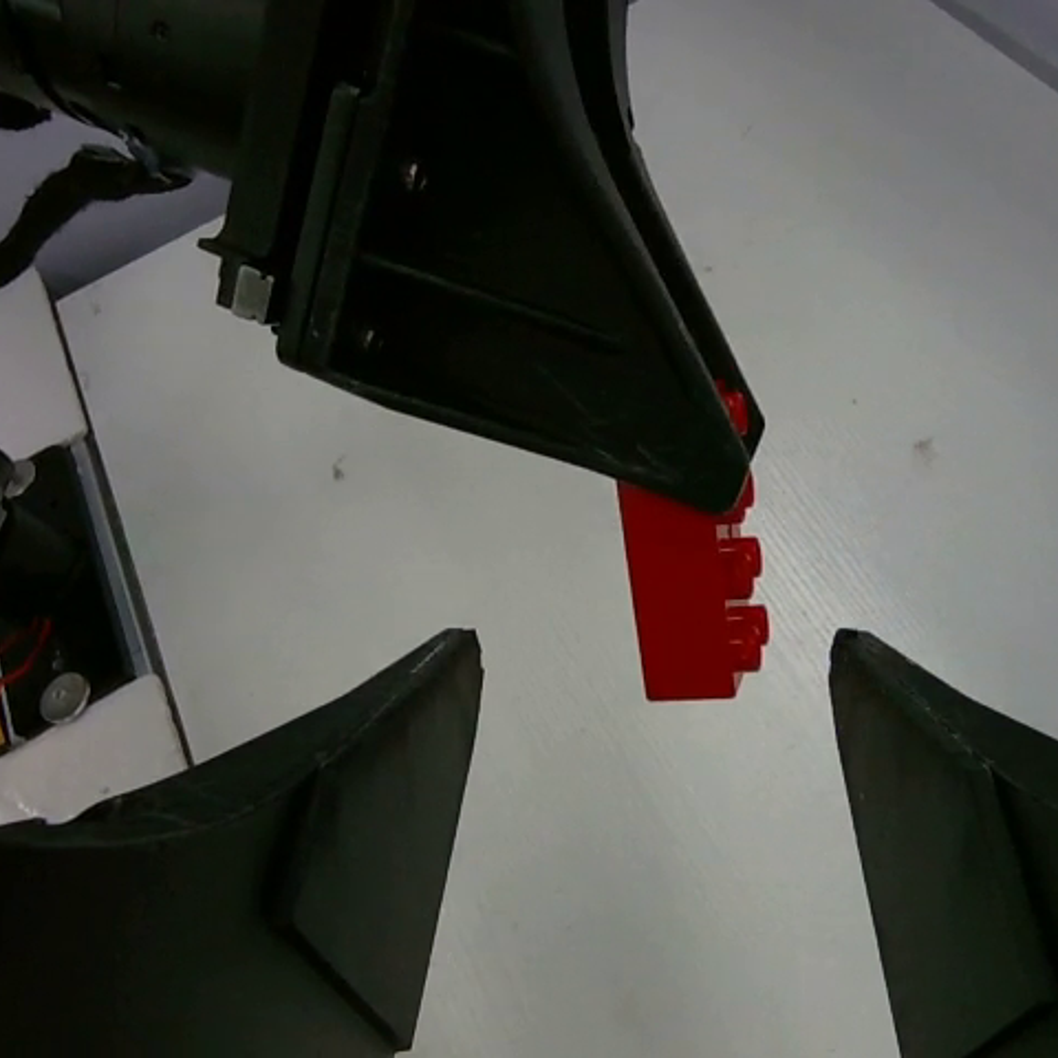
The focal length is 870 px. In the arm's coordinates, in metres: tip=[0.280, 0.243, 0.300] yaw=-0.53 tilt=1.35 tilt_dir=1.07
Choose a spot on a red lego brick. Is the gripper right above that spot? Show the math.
Red lego brick: at (695, 567)
Spot straight below the gripper: (672, 702)
Error right in the image ≈ 0.007 m
Error up in the image ≈ 0.022 m
Image right, in the arm's axes = (cos(yaw), sin(yaw)) = (cos(-0.53), sin(-0.53)) = (0.863, -0.506)
Image up, in the arm's axes = (-sin(yaw), cos(yaw)) = (0.506, 0.863)
Move = error right × image right + error up × image up = 0.007 × (0.863, -0.506) + 0.022 × (0.506, 0.863) = (0.017, 0.015) m
New position = tip + move = (0.280, 0.243) + (0.017, 0.015) = (0.297, 0.258) m
Distance to move = √(0.017² + 0.015²) = 0.023 m
Lined up (within 0.02 m)? 0.023 ≥ 0.02, so no
